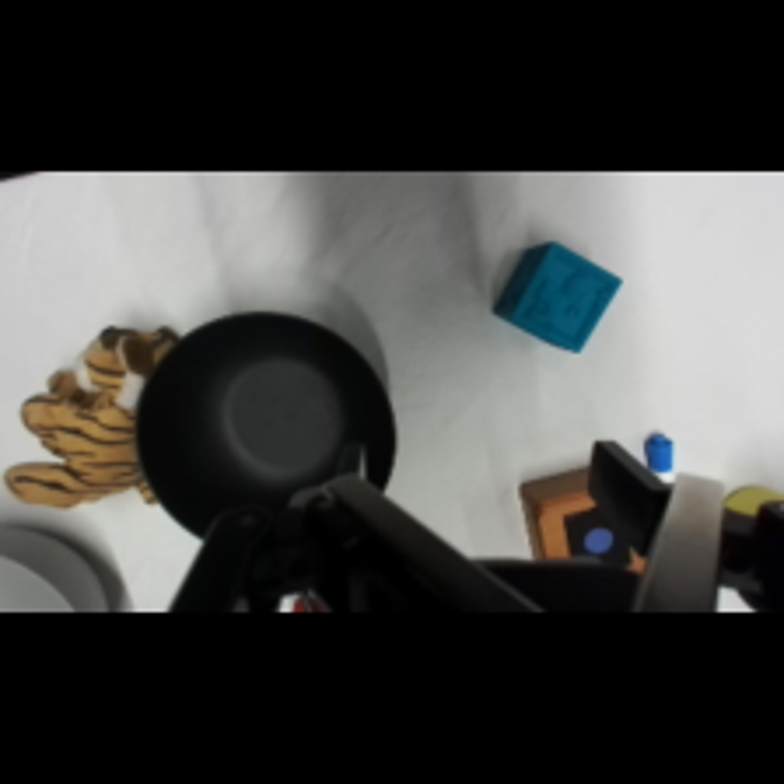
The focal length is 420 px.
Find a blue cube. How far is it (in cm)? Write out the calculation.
Pixel: (558, 295)
Endpoints: (536, 333), (579, 257)
Span in the image = sqrt((579 - 536)^2 + (333 - 257)^2) = 87 px
Real span ≈ 5.5 cm
Depth = focal length * real span / span in the image = 420 * 5.5 / 87 = 26.6 cm
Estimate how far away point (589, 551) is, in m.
0.334
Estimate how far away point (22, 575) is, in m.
0.366
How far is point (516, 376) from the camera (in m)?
0.341
